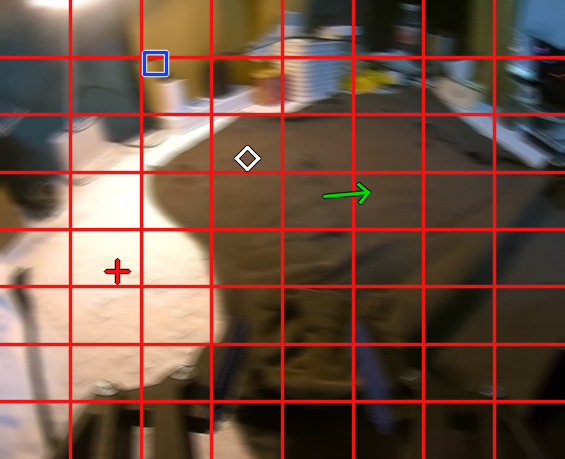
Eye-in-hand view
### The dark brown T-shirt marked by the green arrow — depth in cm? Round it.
approximately 25 centimeters

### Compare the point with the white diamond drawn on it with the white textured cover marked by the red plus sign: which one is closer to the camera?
the white textured cover marked by the red plus sign

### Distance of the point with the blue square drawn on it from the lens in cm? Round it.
approximately 35 centimeters

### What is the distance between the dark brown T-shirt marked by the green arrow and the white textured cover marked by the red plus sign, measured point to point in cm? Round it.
approximately 24 centimeters

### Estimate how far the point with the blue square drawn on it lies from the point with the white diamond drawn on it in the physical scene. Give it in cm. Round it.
approximately 27 centimeters

